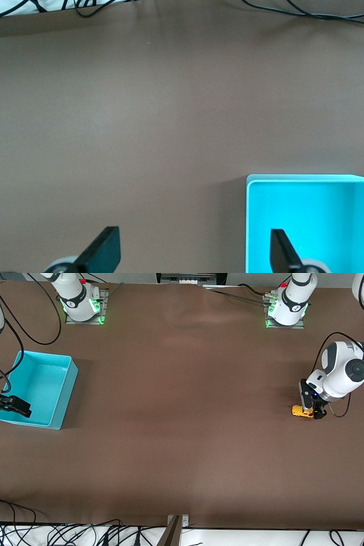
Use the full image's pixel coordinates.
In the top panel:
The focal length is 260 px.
Seen from the camera, the turquoise bin at (311, 178) lies at a depth of 45.6 centimeters.
Centering the tool tip on the turquoise bin at (311, 178) calls for a sideways translation of 18.7 centimeters right.
